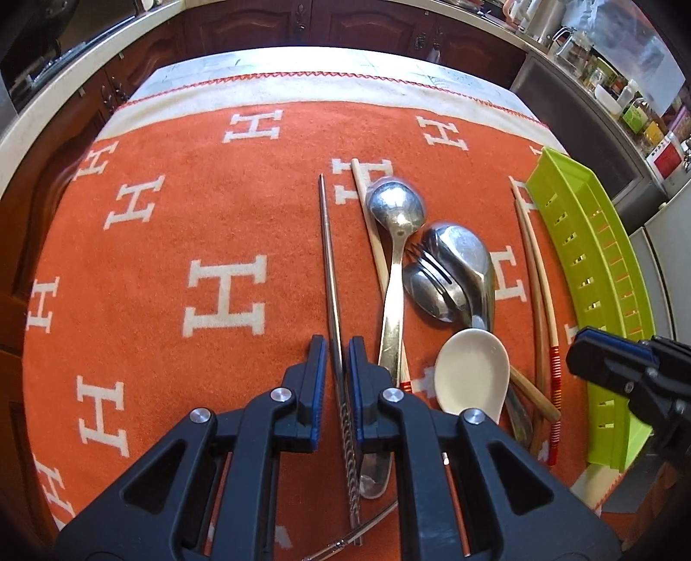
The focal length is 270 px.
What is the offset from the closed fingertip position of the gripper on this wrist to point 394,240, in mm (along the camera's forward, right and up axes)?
(17, 32, 53)

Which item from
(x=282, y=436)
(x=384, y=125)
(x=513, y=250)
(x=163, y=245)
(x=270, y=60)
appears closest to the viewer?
(x=282, y=436)

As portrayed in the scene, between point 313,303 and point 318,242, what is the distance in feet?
0.12

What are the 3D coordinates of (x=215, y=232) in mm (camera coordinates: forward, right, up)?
(148, -75, 24)

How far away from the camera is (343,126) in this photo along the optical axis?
202 millimetres

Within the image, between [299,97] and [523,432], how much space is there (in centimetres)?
32.8

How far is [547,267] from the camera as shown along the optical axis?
0.562 feet

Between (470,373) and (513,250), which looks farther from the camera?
(513,250)

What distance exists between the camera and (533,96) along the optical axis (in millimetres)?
566

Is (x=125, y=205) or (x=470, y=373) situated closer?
(x=470, y=373)

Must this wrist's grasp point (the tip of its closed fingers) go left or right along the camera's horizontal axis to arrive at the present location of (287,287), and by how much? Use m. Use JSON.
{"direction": "left", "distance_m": 0.027}

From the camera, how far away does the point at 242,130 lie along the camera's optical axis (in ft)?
0.62

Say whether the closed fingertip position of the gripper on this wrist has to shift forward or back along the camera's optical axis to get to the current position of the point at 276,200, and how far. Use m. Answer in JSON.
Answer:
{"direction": "forward", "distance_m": 0.031}

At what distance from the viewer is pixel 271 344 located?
0.414 ft

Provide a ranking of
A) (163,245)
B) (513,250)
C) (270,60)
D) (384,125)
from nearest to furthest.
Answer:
(163,245) → (513,250) → (384,125) → (270,60)

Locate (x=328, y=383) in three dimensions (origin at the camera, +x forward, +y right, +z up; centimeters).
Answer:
(12.1, -0.5, -5.5)

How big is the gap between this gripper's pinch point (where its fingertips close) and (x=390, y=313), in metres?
0.03

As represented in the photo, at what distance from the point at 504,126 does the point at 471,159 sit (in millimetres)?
138

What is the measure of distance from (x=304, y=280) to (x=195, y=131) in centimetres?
17.2

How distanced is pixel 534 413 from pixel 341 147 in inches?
9.31

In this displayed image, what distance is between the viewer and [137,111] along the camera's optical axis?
0.650 ft

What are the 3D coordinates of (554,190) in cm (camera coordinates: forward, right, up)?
(17.2, 19.4, 7.4)

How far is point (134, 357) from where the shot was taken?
4.35 inches

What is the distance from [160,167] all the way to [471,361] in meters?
0.25

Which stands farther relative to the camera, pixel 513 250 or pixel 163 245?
pixel 513 250

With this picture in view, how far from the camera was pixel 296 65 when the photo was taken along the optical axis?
10.14 inches

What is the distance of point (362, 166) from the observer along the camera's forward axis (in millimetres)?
183
